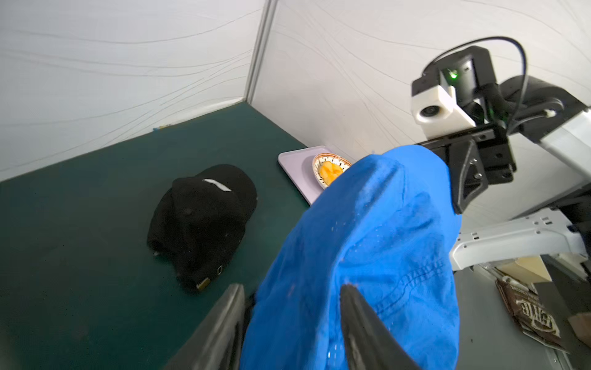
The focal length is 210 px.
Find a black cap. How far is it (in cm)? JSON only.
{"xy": [204, 217], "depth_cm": 37.3}
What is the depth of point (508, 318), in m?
0.61
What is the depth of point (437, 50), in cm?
55.3
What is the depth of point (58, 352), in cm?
26.3
